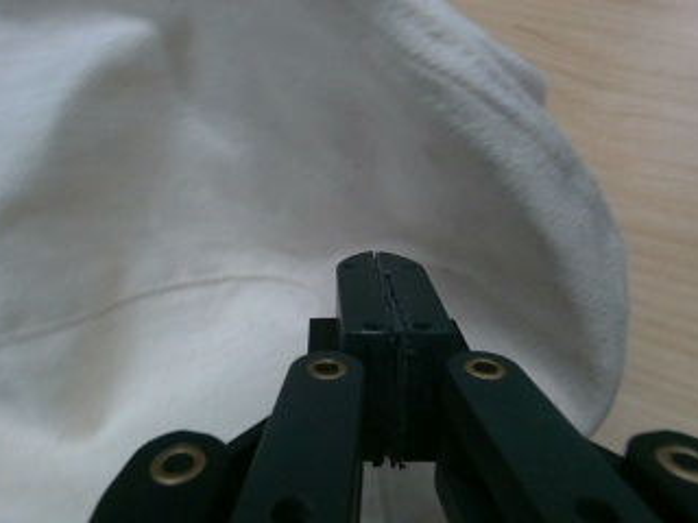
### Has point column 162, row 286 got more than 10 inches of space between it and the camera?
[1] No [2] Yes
[1]

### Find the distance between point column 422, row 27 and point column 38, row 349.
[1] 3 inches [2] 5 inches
[2]

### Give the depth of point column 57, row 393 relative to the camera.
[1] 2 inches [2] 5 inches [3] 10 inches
[2]

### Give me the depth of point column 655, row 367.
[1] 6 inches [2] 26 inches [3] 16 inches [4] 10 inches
[1]

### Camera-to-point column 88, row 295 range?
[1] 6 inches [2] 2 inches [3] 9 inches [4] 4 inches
[1]

